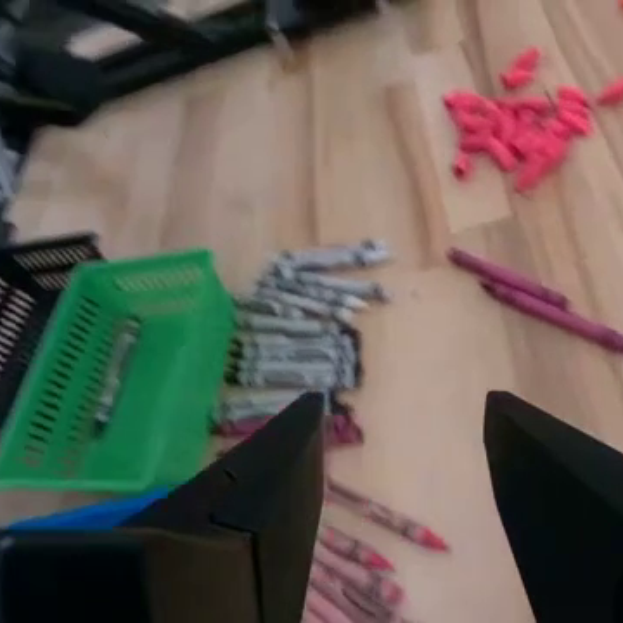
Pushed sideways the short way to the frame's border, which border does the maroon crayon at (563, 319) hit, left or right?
right
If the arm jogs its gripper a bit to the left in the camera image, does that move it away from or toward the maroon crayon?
away from
